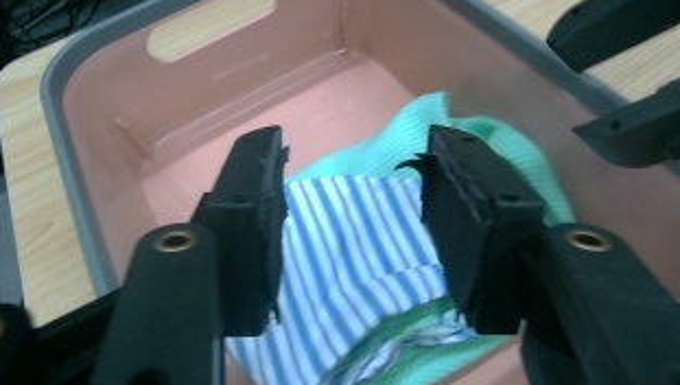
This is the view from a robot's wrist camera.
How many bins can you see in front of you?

I can see one bin.

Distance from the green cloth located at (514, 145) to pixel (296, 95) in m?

0.148

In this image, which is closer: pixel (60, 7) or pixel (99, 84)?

pixel (99, 84)

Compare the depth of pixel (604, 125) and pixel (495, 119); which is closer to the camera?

pixel (604, 125)

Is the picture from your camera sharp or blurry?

It is somewhat blurry, with soft edges and little fine detail.

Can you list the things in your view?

I see black gripper parts, a pinkish bin with a grey rim, blue-and-white striped fabric, teal-green fabric, a light wood-look surface and some dark cables in the corner.

